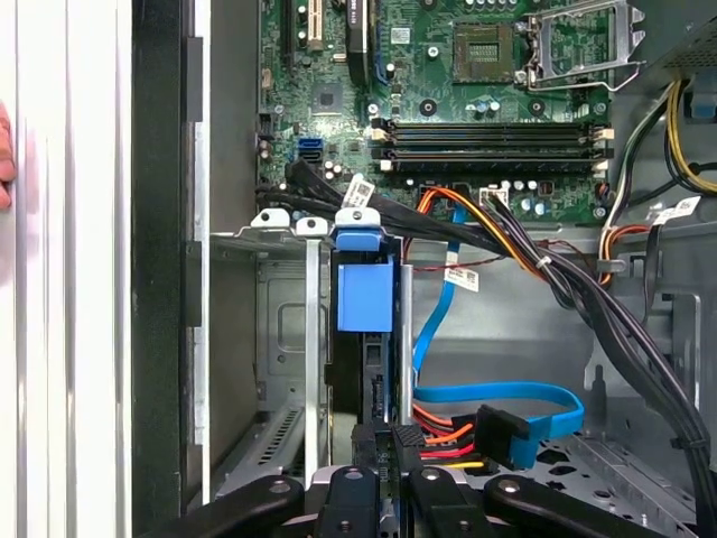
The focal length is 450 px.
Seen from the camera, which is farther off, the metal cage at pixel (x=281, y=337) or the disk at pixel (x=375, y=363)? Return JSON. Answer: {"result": "metal cage"}
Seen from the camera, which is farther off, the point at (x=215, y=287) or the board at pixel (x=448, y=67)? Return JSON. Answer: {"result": "board at pixel (x=448, y=67)"}
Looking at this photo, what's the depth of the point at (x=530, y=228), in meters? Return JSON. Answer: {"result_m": 0.312}
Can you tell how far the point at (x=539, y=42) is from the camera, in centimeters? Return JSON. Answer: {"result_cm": 30.3}
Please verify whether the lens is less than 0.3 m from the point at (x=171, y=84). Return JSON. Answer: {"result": true}
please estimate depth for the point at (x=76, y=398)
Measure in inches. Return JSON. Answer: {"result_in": 13.5}
